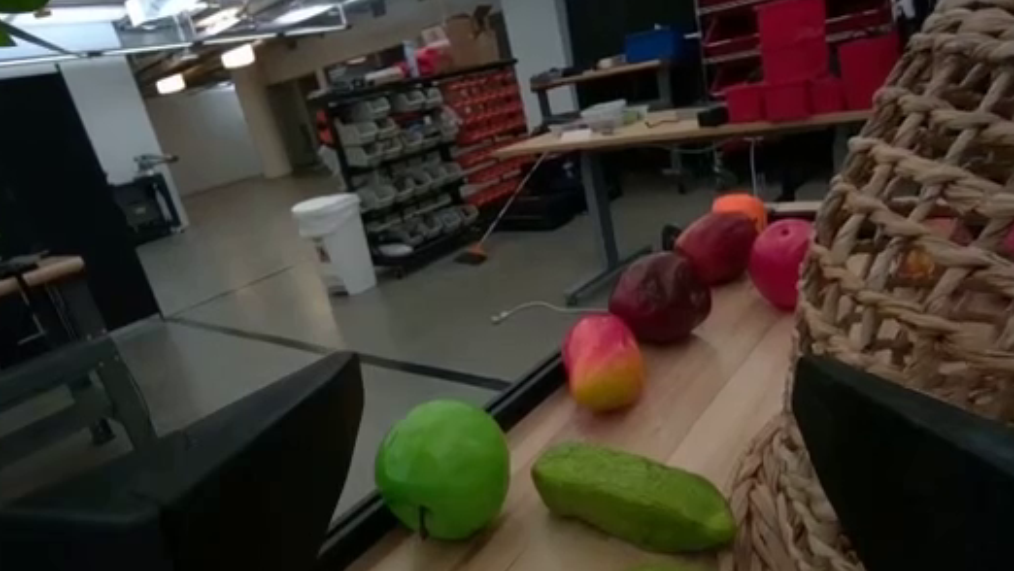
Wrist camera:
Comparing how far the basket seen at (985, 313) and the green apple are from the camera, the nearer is the basket.
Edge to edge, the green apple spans 0.080 meters.
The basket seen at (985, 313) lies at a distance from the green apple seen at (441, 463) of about 0.280 meters.
